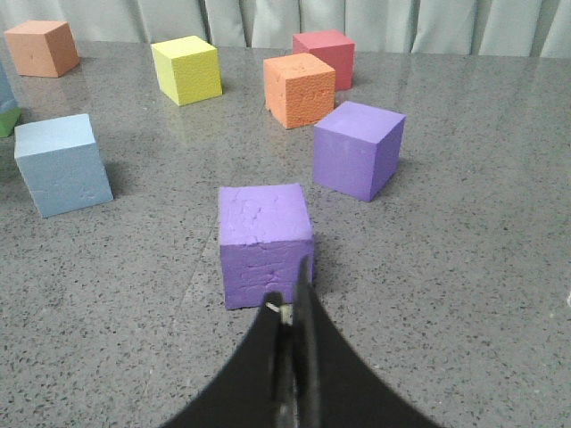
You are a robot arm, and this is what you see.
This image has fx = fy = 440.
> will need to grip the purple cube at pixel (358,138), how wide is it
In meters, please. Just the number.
0.081
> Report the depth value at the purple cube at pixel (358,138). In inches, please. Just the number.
14.1
